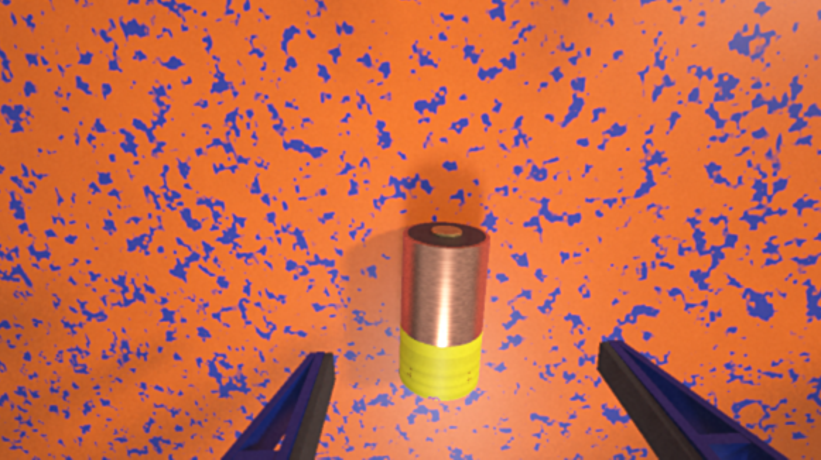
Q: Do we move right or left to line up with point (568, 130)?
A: Right.
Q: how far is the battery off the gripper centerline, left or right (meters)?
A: Left: 0.001 meters.
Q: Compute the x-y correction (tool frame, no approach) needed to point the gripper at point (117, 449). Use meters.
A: Left: 0.166 meters; down: 0.120 meters.
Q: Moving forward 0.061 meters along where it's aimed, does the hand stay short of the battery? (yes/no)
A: No.
